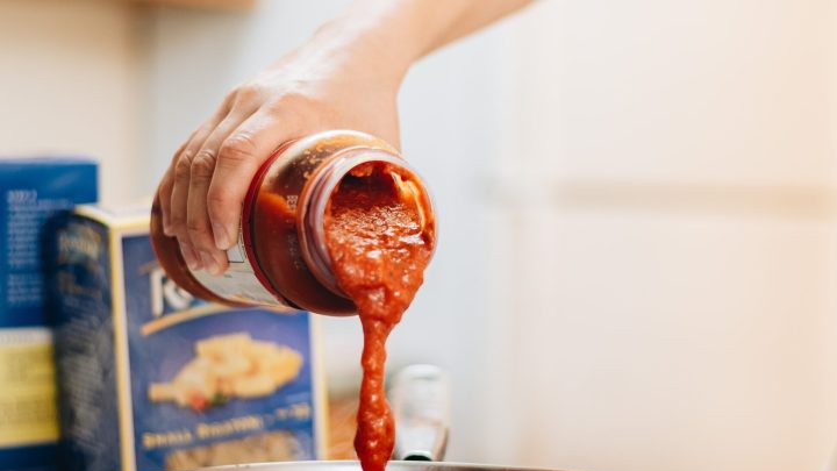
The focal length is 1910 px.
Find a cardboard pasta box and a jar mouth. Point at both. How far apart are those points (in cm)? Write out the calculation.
Cardboard pasta box: pixel (170, 364), depth ≈ 122.2 cm
Jar mouth: pixel (327, 190), depth ≈ 94.0 cm
Difference across the image ≈ 16.7 cm
Depth difference = 122.2 - 94.0 = 28.2 cm
Total distance = sqrt(difference across the image^2 + depth difference^2) = sqrt(16.7^2 + 28.2^2) = 32.8 cm
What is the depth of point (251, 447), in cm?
125.6
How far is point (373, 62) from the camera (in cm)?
109.0
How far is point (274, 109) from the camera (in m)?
1.012
